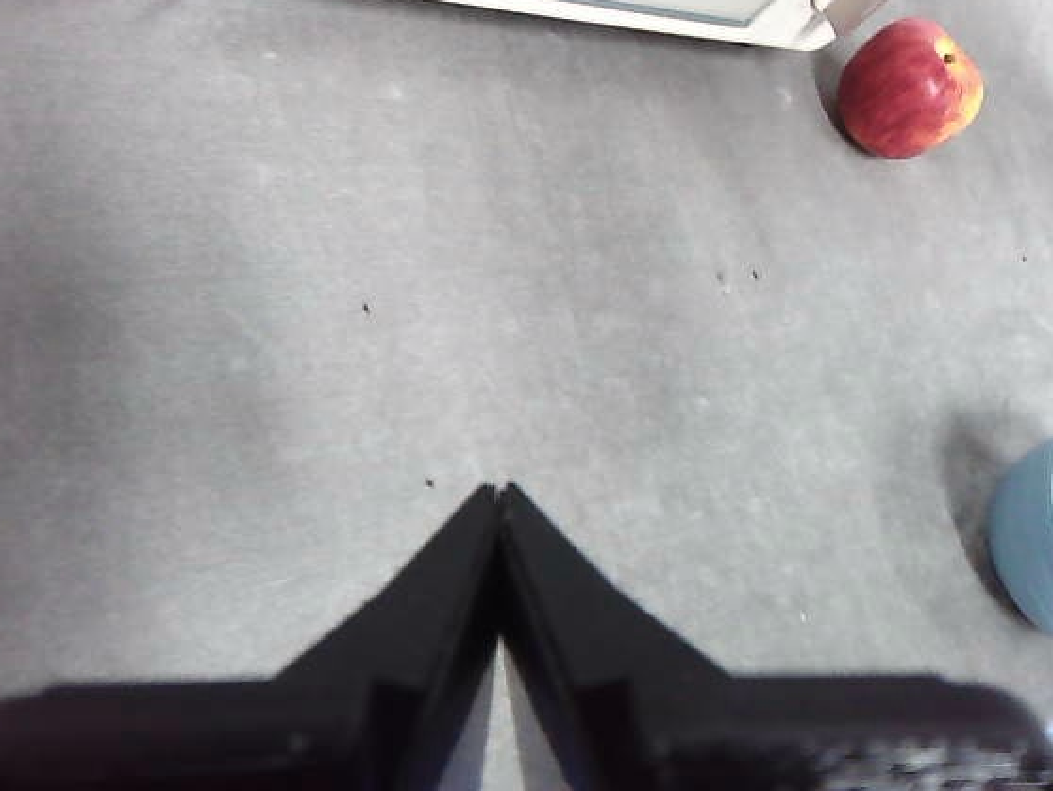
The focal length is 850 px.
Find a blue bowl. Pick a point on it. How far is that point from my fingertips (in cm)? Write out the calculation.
Where the fingertips would meet: pixel (497, 512), depth ≈ 13.3 cm
Blue bowl: pixel (1038, 508), depth ≈ 41.1 cm
Forward = object depth - fingertip depth = 41.1 - 13.3 = 27.8 cm
Right of the fingertips ≈ 25.8 cm
Down from the fingertips ≈ 5.4 cm
Distance = √(forward² + right² + down²) = √(27.8² + 25.8² + 5.4²) = 38.3 cm
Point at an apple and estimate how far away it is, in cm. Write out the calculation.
Location: (908, 97)
Edges: (861, 47), (951, 137)
Size in pixels = √((951 - 861)² + (137 - 47)²) = 127 px
Physical size ≈ 7.2 cm
Distance from the camera = focal length · physical size / size in pixels = 850 · 7.2 / 127 = 48.2 cm
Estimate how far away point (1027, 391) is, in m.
0.513
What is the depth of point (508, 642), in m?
0.114
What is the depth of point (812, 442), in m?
0.419
